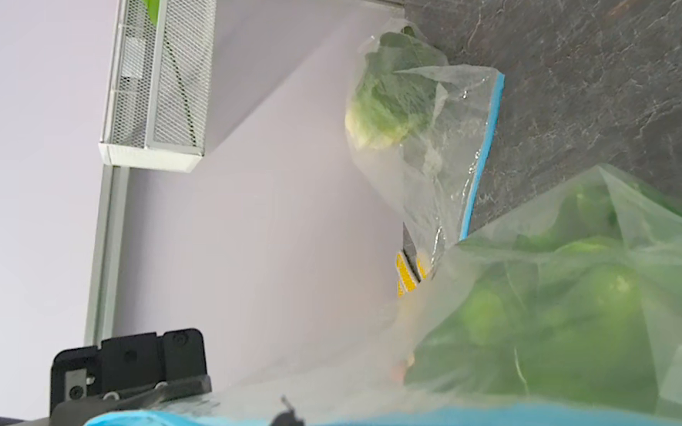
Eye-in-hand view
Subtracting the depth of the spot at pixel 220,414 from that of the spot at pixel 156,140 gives 17 in.
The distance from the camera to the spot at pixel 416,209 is 25 in.
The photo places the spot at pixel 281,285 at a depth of 29 in.
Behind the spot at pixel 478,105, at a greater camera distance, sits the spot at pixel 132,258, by 7 in.
